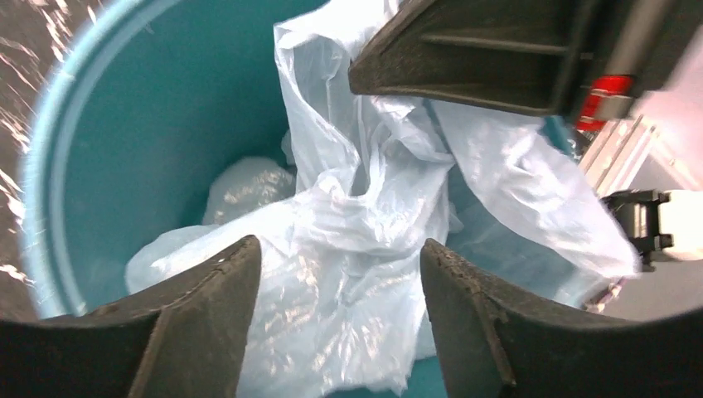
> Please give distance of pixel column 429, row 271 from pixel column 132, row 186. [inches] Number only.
6.0
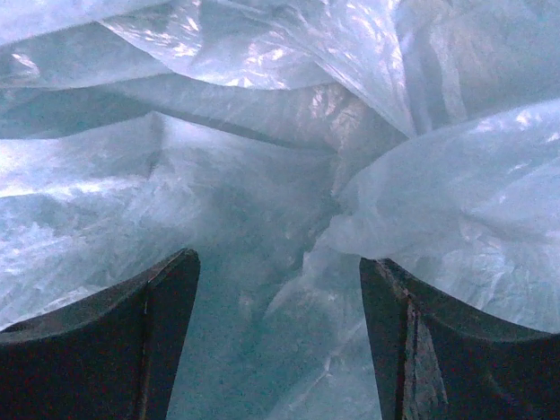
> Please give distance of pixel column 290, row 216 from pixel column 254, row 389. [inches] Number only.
2.7
